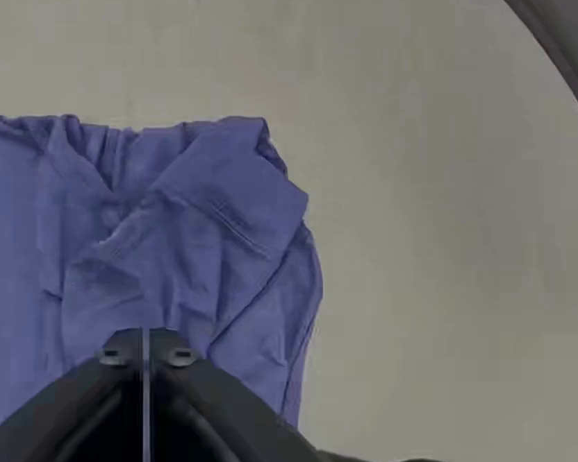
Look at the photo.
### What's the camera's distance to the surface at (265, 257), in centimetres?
about 25.5 cm

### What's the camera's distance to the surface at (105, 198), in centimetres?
about 23.2 cm

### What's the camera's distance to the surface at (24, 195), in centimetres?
about 21.4 cm

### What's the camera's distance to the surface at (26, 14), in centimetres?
about 28.5 cm

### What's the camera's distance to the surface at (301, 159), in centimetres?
about 30.1 cm

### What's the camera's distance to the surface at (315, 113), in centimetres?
about 32.7 cm

